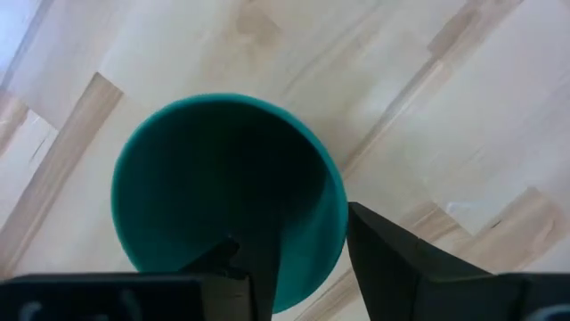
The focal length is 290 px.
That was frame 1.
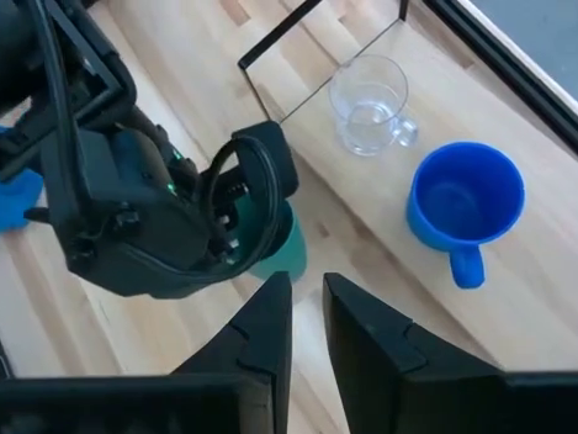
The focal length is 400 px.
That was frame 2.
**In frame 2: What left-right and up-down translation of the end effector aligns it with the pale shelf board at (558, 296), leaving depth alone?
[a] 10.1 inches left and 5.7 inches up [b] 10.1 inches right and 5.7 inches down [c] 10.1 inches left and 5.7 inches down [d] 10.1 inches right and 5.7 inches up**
b

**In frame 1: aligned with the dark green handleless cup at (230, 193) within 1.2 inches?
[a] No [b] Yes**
a

